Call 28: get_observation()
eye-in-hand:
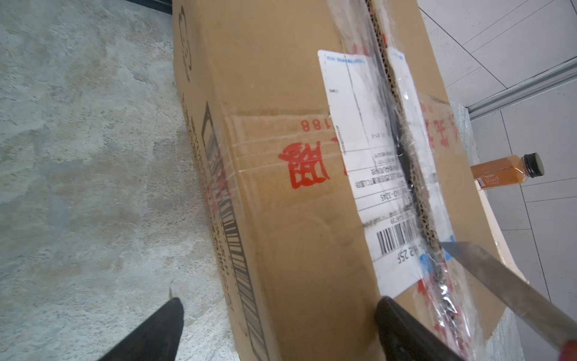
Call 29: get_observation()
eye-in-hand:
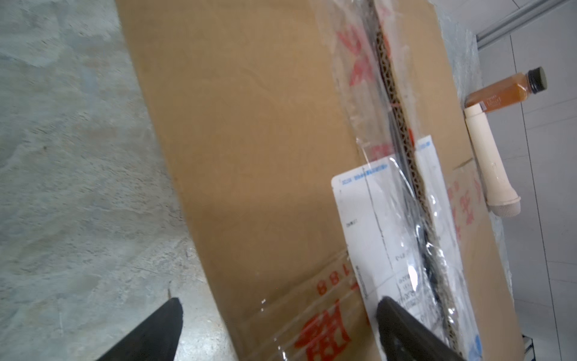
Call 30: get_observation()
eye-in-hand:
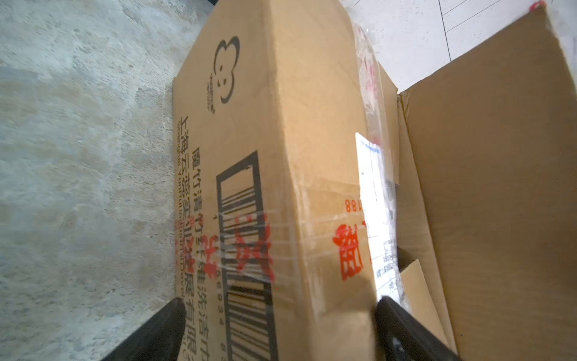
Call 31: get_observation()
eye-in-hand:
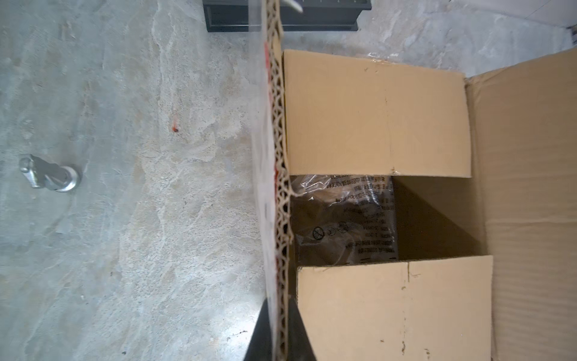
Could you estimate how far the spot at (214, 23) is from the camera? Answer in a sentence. The range from the camera to the spot at (214, 23) is 28.8 cm.
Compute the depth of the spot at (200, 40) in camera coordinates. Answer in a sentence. Measured from the camera, the spot at (200, 40) is 29.0 cm away.
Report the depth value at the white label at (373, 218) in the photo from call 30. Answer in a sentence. Along the camera's viewing axis, the white label at (373, 218) in the photo from call 30 is 10.4 cm out.
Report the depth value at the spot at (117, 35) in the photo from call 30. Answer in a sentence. The spot at (117, 35) in the photo from call 30 has a depth from the camera of 13.7 cm.
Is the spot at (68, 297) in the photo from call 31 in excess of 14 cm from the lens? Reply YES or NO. YES.
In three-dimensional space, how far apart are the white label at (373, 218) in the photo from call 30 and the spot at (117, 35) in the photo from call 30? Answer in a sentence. Going straight from the white label at (373, 218) in the photo from call 30 to the spot at (117, 35) in the photo from call 30 covers 19.7 cm.
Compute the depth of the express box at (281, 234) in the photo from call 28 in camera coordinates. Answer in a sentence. Relative to the camera, the express box at (281, 234) in the photo from call 28 sits at a depth of 7.8 cm.
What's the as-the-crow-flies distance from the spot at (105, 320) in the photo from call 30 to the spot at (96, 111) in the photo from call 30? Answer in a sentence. Taking depth into account, the spot at (105, 320) in the photo from call 30 and the spot at (96, 111) in the photo from call 30 are 11.2 cm apart.
